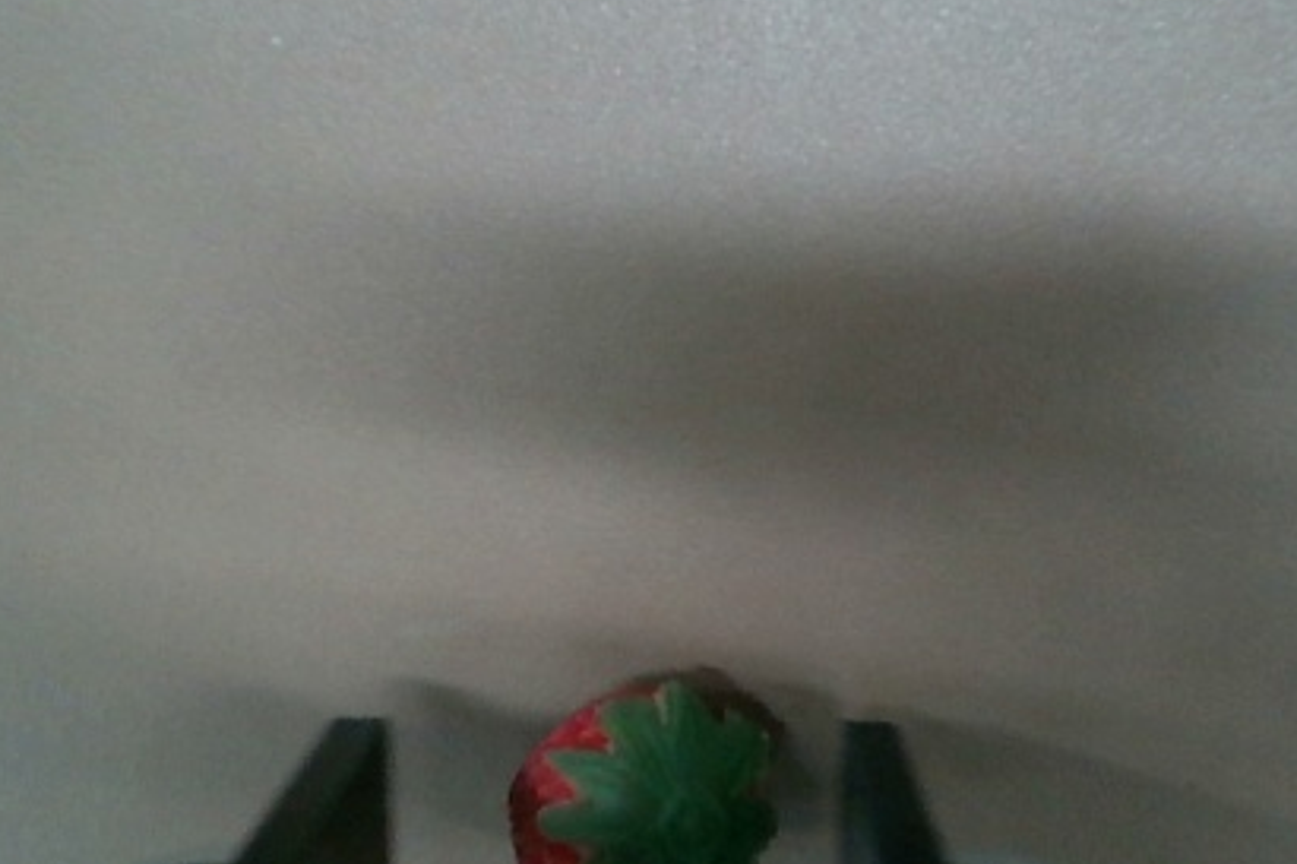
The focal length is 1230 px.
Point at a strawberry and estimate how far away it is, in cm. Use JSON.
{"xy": [637, 808], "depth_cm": 14.2}
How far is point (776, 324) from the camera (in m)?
0.148
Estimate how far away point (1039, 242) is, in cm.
14.1
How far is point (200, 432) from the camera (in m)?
0.164
